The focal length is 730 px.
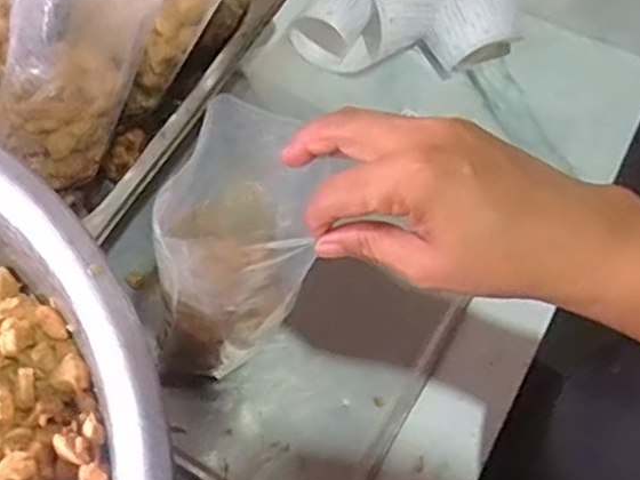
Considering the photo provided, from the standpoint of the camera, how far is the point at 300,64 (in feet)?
2.251

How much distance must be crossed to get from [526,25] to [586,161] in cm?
14.6

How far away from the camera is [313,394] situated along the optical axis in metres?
0.561

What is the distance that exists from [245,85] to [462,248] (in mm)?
388

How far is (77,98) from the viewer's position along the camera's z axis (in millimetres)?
489

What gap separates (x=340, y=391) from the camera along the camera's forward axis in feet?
1.850

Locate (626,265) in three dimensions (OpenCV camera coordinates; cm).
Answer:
(11.9, 1.1, 31.0)

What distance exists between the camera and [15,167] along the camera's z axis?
0.421 metres

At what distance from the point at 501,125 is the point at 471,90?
0.042 metres

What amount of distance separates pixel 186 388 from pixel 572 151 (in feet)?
1.324

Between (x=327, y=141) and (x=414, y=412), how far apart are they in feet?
0.948

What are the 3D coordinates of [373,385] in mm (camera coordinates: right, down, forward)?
(40, 113, 568)

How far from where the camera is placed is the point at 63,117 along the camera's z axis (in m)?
0.481

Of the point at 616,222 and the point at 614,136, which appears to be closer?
the point at 616,222

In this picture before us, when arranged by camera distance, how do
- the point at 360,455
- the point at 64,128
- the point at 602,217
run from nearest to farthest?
the point at 602,217 → the point at 64,128 → the point at 360,455

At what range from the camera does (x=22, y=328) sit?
0.434m

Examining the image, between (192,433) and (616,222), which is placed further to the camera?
(192,433)

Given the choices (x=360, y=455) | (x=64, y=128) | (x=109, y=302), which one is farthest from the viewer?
(x=360, y=455)

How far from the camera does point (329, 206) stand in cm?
33.0

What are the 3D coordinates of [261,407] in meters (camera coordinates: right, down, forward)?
(-0.046, 0.129, 0.549)

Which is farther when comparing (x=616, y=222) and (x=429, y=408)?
(x=429, y=408)

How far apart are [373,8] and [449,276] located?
0.411 meters

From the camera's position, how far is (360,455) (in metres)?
0.542
